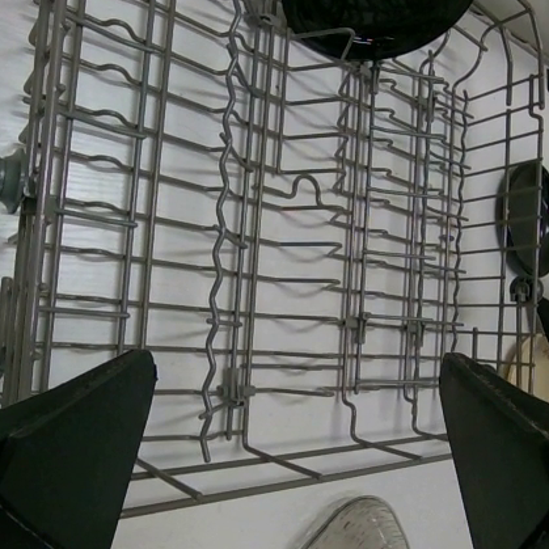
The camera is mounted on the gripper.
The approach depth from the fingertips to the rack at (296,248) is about 0.224 m.
